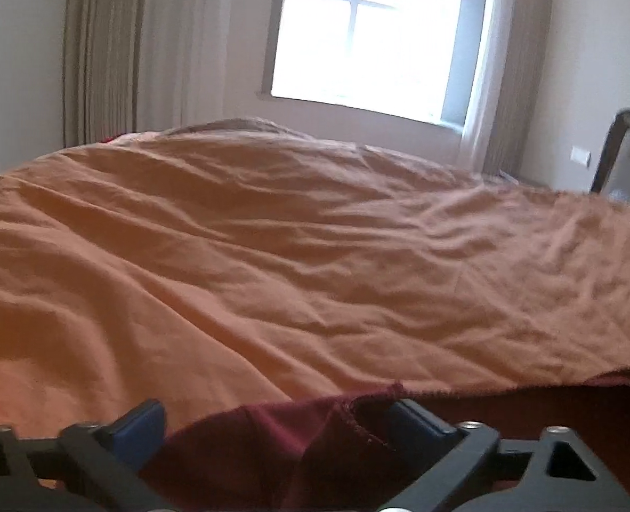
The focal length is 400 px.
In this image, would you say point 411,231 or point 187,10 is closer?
point 411,231

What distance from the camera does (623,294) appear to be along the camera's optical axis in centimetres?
49.1

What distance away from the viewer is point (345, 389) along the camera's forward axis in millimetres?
255

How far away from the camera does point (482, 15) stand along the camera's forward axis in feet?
8.210

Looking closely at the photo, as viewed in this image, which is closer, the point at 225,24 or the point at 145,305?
the point at 145,305

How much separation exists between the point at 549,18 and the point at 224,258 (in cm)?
308.3

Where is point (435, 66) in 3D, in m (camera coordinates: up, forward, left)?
(1.536, 2.862, -0.984)

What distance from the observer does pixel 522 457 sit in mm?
80

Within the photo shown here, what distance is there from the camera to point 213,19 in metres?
2.167

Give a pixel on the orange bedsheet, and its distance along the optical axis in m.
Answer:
(249, 260), 0.395 m

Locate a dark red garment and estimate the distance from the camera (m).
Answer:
(275, 453), 0.170 m

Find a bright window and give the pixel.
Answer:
(371, 31)

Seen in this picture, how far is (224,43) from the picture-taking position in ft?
7.445

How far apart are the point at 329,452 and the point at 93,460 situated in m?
0.094

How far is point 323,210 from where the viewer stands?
0.497m

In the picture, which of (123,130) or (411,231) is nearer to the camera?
(411,231)

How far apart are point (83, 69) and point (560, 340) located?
2875 mm

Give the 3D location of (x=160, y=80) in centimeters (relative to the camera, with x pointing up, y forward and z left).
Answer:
(117.6, 230.2, 97.1)

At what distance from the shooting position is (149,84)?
2.296 m

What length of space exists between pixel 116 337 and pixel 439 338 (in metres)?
0.253
